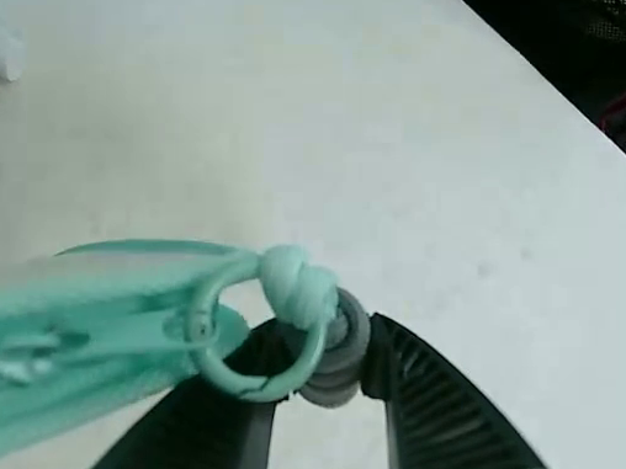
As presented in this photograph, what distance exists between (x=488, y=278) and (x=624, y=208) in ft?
0.42

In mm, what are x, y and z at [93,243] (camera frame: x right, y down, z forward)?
(-105, 4, 278)

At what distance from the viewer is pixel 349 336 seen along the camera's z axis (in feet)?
0.41

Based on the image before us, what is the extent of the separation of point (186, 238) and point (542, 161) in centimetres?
23.9

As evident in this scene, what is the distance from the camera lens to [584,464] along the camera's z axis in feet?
1.09

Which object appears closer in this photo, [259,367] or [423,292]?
[259,367]

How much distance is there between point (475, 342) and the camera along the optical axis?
1.064 feet

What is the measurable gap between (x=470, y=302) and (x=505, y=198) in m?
0.07

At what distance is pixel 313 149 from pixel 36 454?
0.661 feet

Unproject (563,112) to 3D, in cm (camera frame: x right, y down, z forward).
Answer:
(17.7, -8.7, 38.4)

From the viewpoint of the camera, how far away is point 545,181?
0.36m

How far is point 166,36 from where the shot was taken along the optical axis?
0.31 m

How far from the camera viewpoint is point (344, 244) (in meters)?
0.31

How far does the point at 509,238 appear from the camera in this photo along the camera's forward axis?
13.58 inches

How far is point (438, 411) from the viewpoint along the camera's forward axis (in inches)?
3.96

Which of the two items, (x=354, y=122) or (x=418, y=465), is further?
(x=354, y=122)

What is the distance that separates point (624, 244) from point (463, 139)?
0.457 ft

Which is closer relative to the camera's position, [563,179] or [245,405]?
[245,405]

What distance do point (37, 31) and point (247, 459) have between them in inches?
10.77

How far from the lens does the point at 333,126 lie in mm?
329

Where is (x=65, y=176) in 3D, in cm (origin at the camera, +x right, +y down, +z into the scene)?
(-11.9, -2.8, 28.1)
